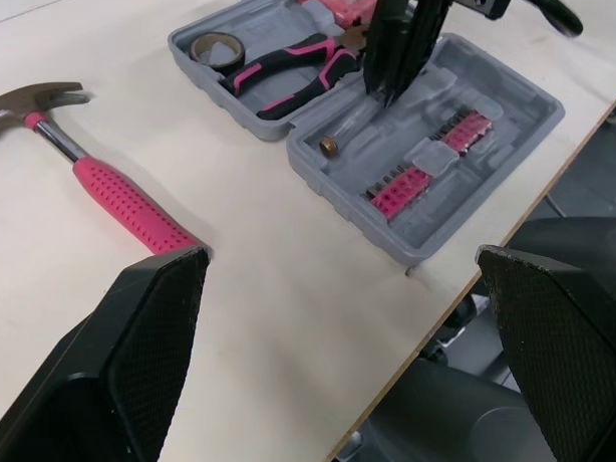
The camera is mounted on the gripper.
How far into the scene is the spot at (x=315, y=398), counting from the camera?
~20.2 centimeters.

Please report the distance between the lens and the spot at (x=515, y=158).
~27.4 centimeters.

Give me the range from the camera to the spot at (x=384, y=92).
~28.2 centimeters.

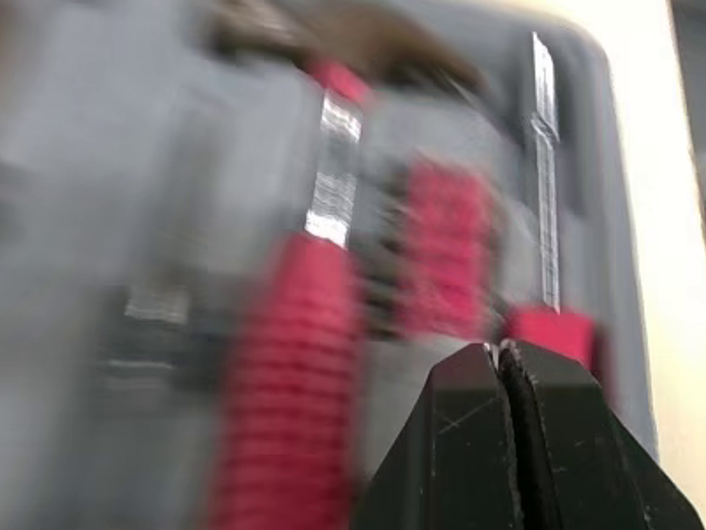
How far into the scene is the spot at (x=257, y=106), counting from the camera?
~16.7 centimeters.

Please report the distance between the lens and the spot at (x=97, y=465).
~12.1 centimeters.

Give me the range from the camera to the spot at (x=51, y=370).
~12.4 centimeters.

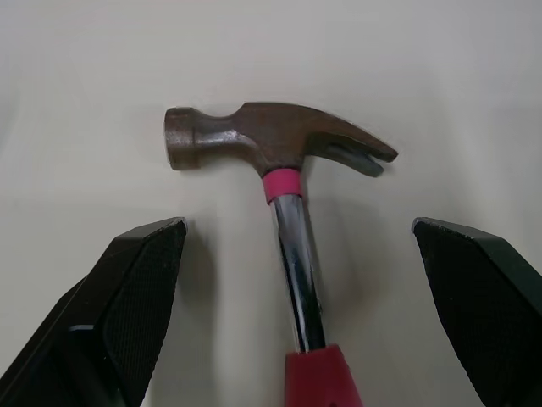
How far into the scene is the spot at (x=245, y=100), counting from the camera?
~12.3 centimeters.

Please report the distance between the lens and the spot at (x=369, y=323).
~9.8 centimeters.

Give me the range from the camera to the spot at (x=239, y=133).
~10.6 centimeters.

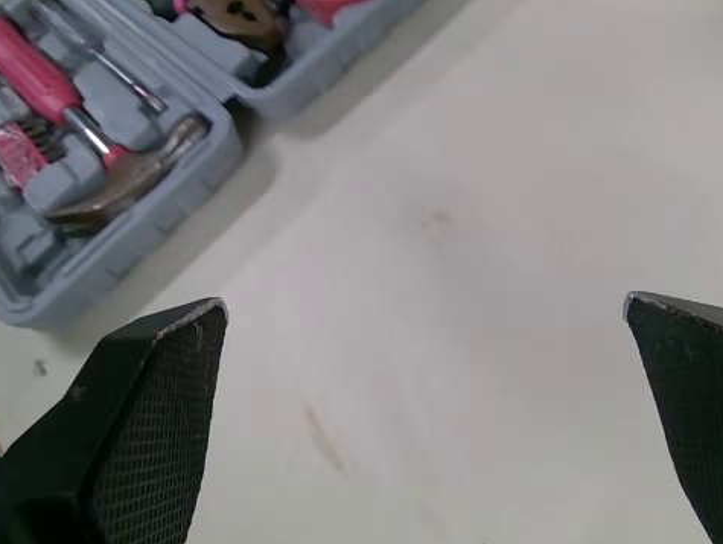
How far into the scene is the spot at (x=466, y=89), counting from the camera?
~23.2 centimeters.

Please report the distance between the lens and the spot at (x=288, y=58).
~26.2 centimeters.

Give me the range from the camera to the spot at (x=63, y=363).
~23.4 centimeters.

